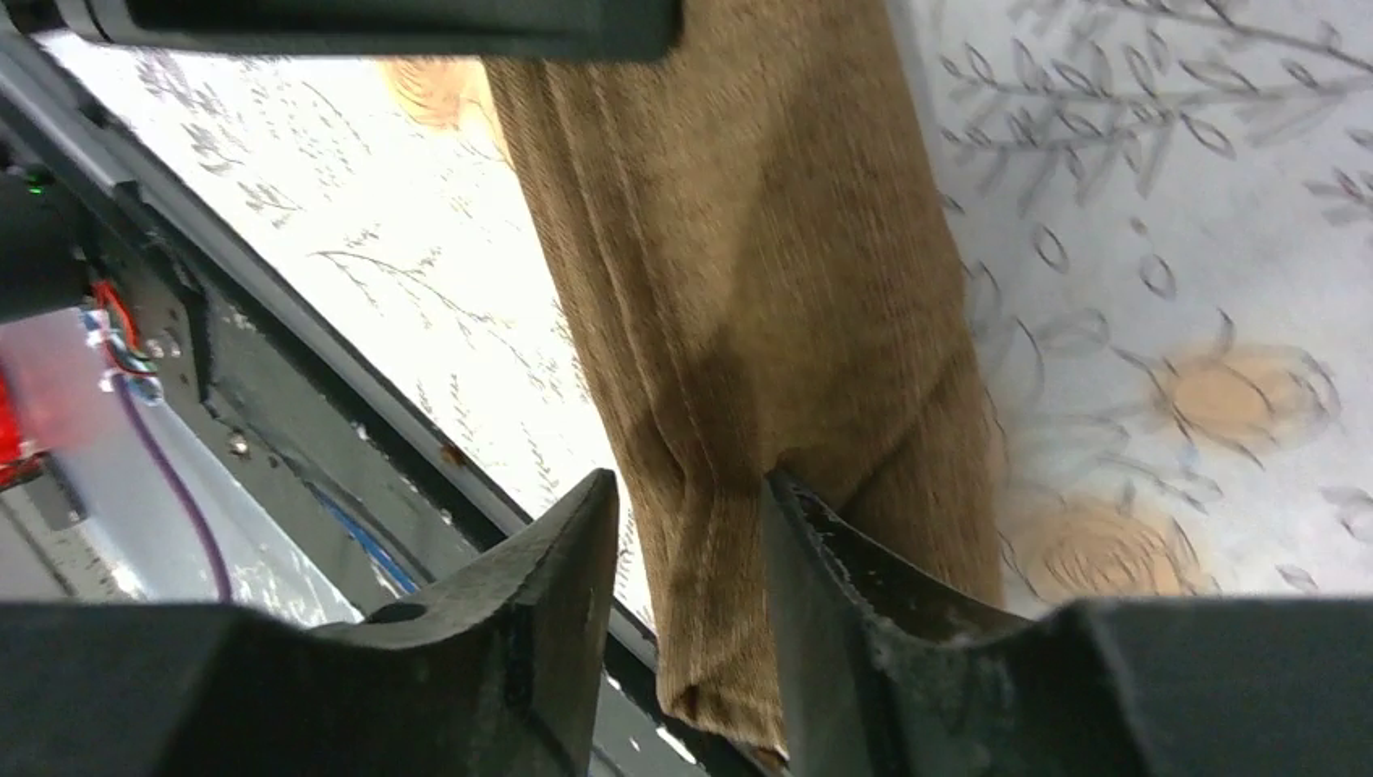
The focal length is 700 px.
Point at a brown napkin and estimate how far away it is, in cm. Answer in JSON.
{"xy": [722, 165], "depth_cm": 12.6}
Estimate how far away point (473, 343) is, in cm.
20.5
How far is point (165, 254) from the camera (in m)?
0.299
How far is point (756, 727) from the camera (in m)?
0.152
